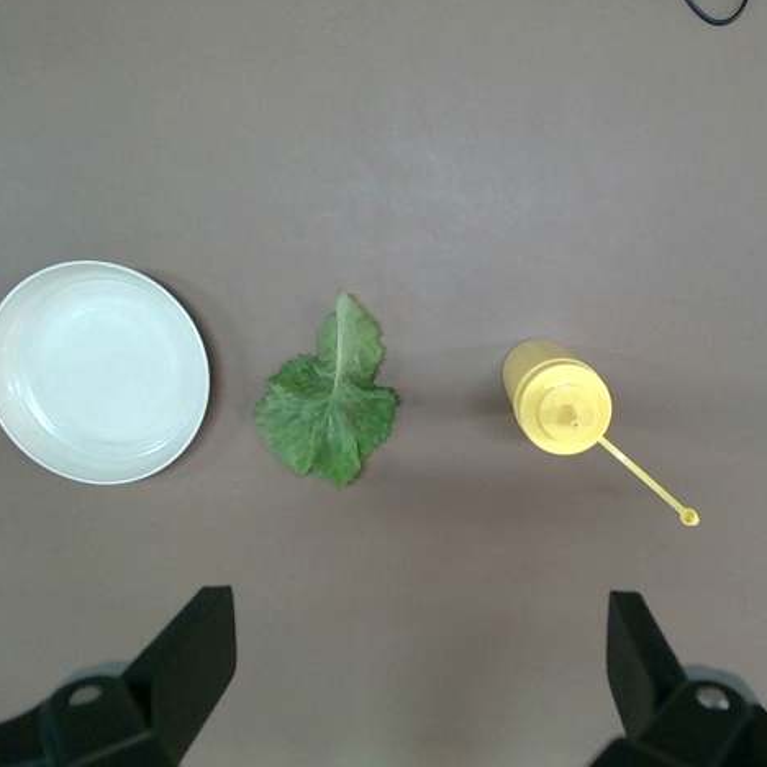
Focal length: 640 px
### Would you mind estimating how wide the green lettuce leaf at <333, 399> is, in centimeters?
14 cm

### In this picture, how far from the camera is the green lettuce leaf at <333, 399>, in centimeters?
56 cm

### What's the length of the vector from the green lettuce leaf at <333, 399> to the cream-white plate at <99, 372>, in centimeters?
22 cm

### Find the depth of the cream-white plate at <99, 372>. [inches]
22 in

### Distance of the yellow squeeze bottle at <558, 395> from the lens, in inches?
16 in

